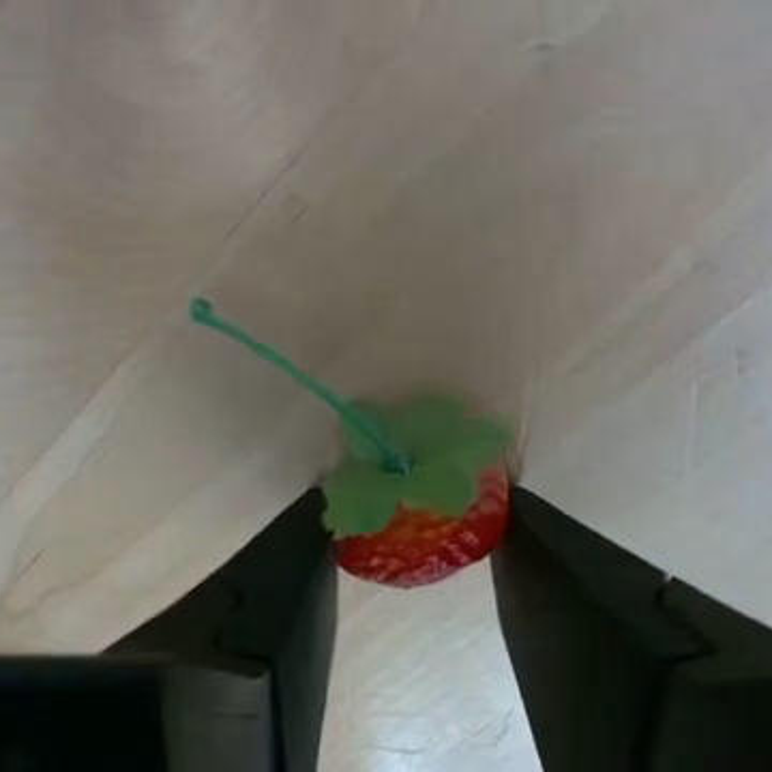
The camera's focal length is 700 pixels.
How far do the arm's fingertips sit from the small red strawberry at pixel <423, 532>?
0.6 inches
